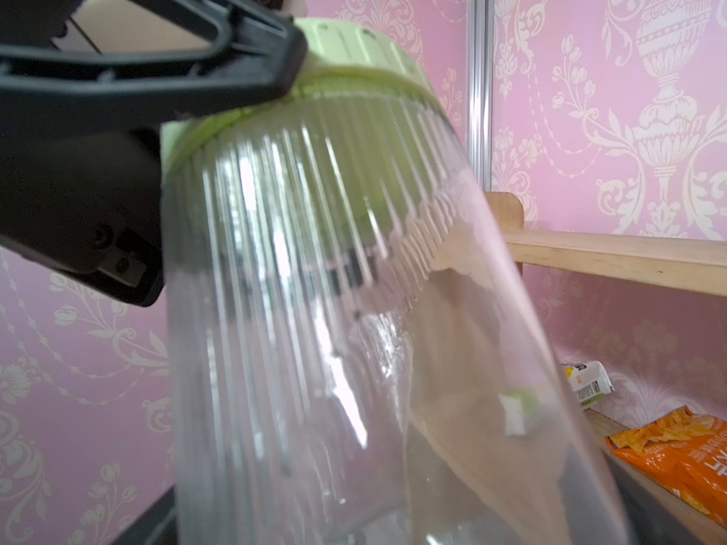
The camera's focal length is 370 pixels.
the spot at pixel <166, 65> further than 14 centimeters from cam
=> no
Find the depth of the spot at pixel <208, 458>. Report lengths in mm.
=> about 69 millimeters
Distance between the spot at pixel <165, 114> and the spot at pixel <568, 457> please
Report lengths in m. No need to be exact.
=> about 0.09 meters
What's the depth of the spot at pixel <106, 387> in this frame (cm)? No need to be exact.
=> about 54 centimeters
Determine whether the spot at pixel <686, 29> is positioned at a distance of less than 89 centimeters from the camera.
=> yes
